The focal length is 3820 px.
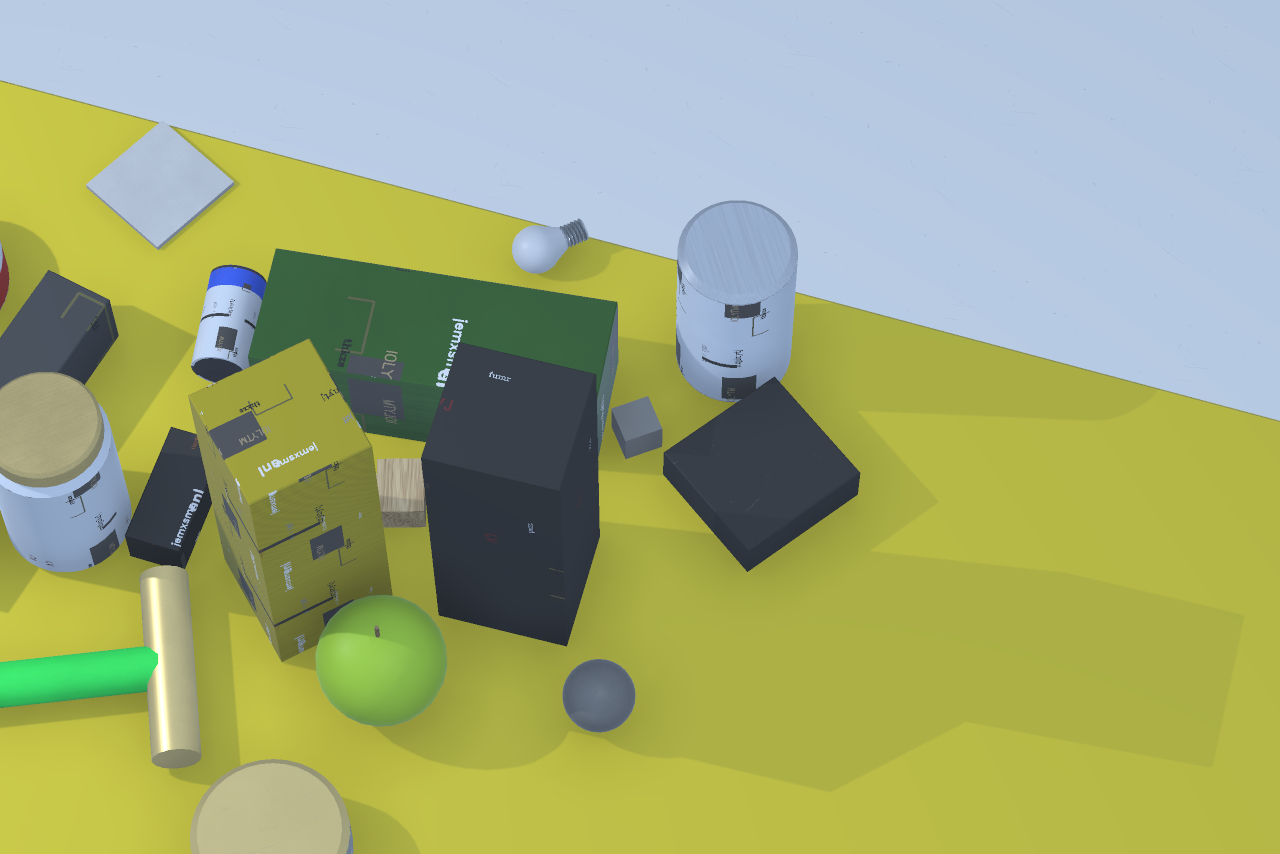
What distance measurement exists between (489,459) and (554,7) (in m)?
1.530

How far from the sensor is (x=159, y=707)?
2068 mm

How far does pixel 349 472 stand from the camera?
1.960 m

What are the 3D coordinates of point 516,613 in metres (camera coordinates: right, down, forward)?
(-0.068, 0.102, 2.090)

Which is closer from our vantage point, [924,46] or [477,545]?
[477,545]

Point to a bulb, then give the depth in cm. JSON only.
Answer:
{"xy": [545, 245], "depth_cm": 220.0}

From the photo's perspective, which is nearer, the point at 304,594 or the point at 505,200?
the point at 304,594

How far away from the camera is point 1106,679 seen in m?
2.103

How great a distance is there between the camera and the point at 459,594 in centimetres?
208.7

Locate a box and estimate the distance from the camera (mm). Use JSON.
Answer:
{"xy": [171, 504], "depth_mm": 2121}

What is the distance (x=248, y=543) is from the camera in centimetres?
200.6

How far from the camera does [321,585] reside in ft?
6.734

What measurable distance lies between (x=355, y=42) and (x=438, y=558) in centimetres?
142.6

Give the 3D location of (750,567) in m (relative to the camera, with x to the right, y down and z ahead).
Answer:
(0.062, 0.078, 2.130)

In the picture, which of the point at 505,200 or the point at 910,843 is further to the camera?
the point at 505,200

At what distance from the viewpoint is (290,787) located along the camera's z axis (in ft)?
6.679

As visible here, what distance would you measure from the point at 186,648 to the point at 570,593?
8.38 inches

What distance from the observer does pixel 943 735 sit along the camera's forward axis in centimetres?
208.8

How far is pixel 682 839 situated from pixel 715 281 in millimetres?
303
